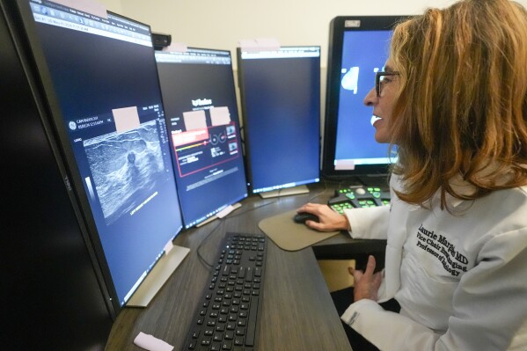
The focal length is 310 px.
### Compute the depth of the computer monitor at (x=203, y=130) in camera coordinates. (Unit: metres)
~0.927 metres

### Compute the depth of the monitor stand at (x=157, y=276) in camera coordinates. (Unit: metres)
~0.750 metres

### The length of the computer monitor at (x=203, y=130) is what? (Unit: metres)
~0.519 metres

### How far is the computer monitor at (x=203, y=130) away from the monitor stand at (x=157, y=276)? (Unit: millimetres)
~431 millimetres

